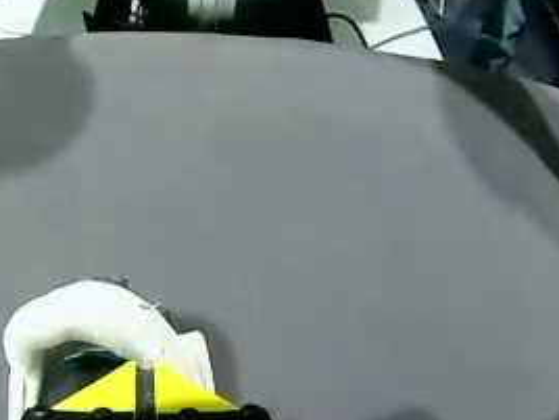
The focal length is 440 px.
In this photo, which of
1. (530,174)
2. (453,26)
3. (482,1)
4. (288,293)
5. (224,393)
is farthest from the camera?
(482,1)

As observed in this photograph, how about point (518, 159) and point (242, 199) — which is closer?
point (242, 199)

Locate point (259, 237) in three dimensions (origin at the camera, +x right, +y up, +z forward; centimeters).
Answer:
(-1.2, -1.6, 26.9)

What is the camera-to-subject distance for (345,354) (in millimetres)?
246

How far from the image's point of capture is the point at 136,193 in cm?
26.8

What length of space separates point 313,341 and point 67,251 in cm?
15.5

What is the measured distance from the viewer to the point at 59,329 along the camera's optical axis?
0.387ft

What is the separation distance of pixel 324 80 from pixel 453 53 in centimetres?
156.1

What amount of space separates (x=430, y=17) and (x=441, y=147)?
1.686 metres

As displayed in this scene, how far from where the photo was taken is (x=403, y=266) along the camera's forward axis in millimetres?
279

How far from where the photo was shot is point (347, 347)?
248 mm

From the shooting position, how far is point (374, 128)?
32.6cm

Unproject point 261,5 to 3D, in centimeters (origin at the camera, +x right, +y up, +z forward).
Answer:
(-1.6, 34.0, 68.8)

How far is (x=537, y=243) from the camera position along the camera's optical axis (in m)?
0.309

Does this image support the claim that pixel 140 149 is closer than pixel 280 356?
No

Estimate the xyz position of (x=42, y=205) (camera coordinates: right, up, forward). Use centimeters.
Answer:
(-14.9, 0.2, 25.1)

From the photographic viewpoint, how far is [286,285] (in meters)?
0.258

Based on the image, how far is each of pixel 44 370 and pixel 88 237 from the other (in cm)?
12.9

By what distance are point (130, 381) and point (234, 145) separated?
0.717 feet

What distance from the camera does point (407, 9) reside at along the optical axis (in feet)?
2.569

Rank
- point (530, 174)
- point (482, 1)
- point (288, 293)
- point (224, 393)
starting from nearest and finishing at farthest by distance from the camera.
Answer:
point (224, 393)
point (288, 293)
point (530, 174)
point (482, 1)

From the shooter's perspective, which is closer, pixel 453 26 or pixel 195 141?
pixel 195 141

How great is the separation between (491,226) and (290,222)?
15.7 cm
